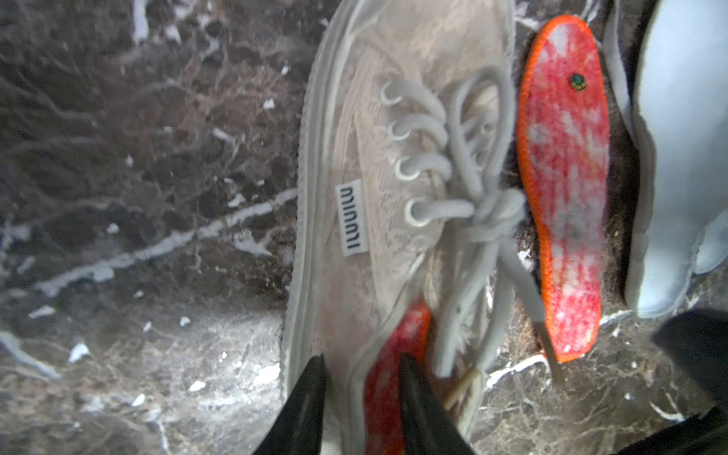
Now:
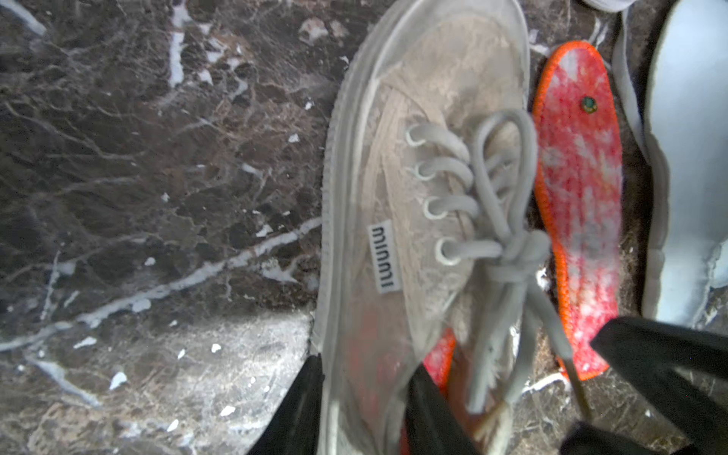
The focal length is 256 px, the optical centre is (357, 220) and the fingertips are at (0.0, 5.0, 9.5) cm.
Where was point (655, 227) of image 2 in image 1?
[641, 210]
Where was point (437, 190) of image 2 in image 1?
[410, 150]
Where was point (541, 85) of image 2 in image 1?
[530, 60]
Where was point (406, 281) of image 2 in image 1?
[373, 243]
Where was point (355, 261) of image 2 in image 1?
[326, 226]
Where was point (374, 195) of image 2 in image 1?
[345, 156]
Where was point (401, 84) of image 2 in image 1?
[377, 40]
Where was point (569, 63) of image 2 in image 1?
[559, 38]
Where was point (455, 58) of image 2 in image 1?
[437, 17]
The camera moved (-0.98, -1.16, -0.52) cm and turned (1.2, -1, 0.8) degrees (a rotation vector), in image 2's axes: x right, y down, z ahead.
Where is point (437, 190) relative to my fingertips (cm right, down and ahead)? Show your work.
Same point in image 1: (410, 150)
Lens distortion: small
With the camera's turn undone = (410, 150) rotated by (-1.2, 1, -0.8) degrees = (413, 155)
Disparity in y = 155 − 190 = -35 px
Pixels from centre = 155 − 220 = -65 px
Depth = (focal length × move down − pixels from centre × move ahead) / disparity = (256 × (-1.16) − (-65) × (-0.52)) / (-35) = (-296.96 − 33.8) / (-35) = -330.76 / (-35) = 9.5 cm
Right of the camera = (x − centre x) × depth / focal length = (437 − 357) × 9.5 / 256 = 3.0 cm
Down from the camera = (y − centre y) × depth / focal length = (190 − 220) × 9.5 / 256 = -1.1 cm
Offset = (right, down, depth) − fingertips = (3.0, -1.1, 9.5) − (0.0, 5.0, 9.5) = (3.0, -6.1, 0.0) cm
Between the fingers? no
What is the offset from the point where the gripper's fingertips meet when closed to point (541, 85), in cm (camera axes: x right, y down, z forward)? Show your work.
Same point in image 1: (530, 60)
Lens distortion: small
With the camera's turn undone = (530, 60) rotated by (-1.2, 1, -0.8) degrees = (532, 63)
Disparity in y = 63 − 85 = -22 px
Pixels from centre = 63 − 220 = -157 px
Depth = (focal length × move down − pixels from centre × move ahead) / disparity = (256 × (-1.16) − (-157) × (-0.52)) / (-22) = (-296.96 − 81.64) / (-22) = -378.6 / (-22) = 17.2 cm
Right of the camera ≈ 12.4 cm
Down from the camera ≈ -8.6 cm
Offset = (right, down, depth) − fingertips = (12.4, -8.6, 17.2) − (0.0, 5.0, 9.5) = (12.4, -13.6, 7.7) cm
Between the fingers? no
